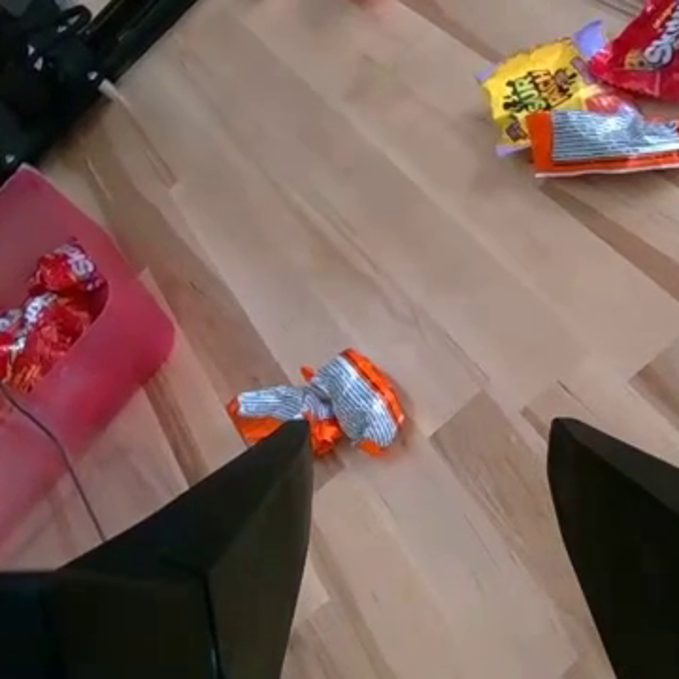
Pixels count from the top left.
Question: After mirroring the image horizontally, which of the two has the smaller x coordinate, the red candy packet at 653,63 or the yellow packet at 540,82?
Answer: The red candy packet.

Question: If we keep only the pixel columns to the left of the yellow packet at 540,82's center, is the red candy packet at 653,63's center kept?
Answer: No.

